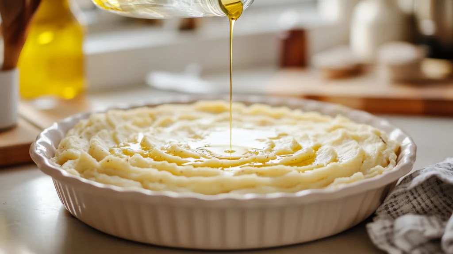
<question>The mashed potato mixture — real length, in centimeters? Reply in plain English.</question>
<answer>Measured along its longest side, the mashed potato mixture is about 26.1 centimetres.</answer>
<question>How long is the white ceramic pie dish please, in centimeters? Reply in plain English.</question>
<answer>End to end, the white ceramic pie dish spans about 23.5 centimetres.</answer>
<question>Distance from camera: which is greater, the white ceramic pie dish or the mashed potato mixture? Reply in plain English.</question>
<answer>Between the white ceramic pie dish and the mashed potato mixture, the object deeper in the scene is the mashed potato mixture.</answer>
